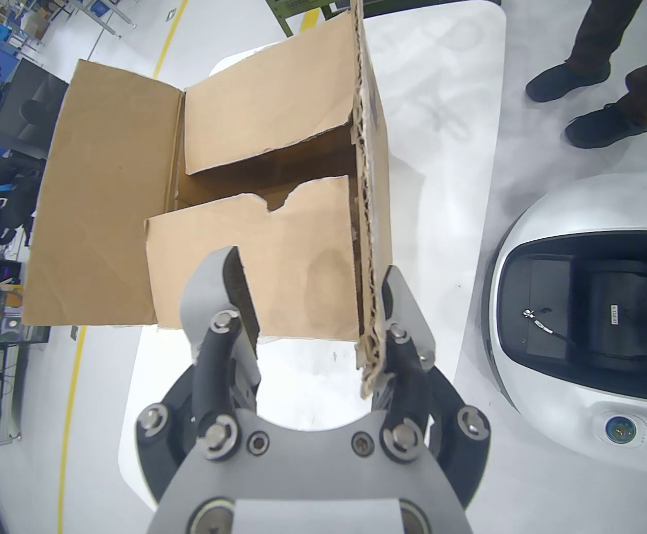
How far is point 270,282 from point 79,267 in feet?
0.72

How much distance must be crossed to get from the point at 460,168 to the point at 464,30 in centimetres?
22.3

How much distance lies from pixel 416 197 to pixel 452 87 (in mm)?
165

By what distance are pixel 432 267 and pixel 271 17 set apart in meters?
2.02

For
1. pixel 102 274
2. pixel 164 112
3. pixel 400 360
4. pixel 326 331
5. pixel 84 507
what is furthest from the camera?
pixel 84 507

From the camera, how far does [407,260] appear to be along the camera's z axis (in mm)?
327

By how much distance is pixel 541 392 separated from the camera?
0.47 meters

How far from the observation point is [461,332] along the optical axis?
0.29 m

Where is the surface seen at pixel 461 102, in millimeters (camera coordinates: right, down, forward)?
(187, -223, 328)

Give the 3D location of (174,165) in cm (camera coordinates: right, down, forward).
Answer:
(-19.4, -13.2, 30.5)

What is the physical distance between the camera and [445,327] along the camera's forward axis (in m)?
0.30

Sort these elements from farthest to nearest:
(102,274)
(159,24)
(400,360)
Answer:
(159,24)
(102,274)
(400,360)

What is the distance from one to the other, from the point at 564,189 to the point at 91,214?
0.85 meters

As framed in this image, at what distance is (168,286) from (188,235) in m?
0.07

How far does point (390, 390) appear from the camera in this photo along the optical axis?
79 millimetres

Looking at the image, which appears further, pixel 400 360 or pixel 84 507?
pixel 84 507

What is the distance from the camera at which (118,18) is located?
2.70 meters

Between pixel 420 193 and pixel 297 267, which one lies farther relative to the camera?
pixel 420 193

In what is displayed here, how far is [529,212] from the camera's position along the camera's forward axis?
0.57 metres

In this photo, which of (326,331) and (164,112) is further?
(164,112)

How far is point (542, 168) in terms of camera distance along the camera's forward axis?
787 millimetres

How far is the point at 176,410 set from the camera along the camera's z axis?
71 millimetres

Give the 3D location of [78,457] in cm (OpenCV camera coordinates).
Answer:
(-176.0, 136.9, 148.8)
